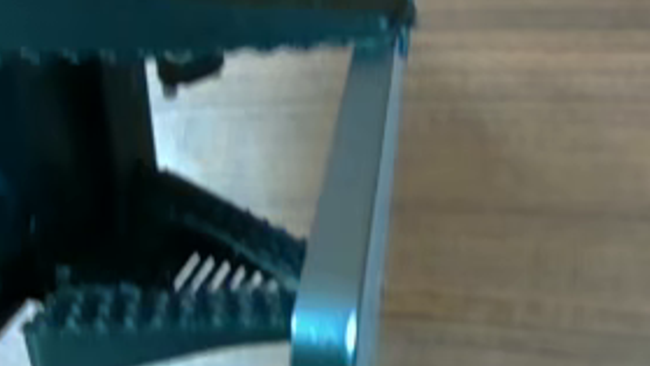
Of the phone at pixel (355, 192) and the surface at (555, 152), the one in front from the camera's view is the phone at pixel (355, 192).
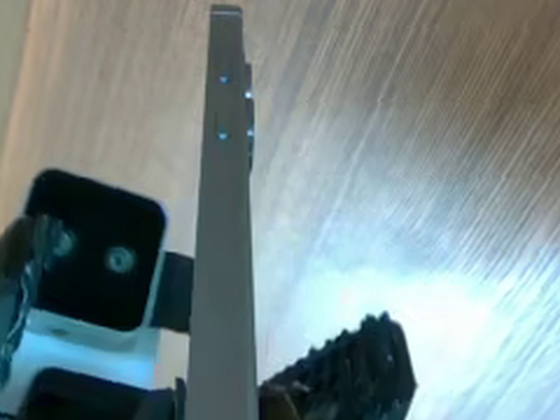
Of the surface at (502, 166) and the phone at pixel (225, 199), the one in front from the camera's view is the phone at pixel (225, 199).
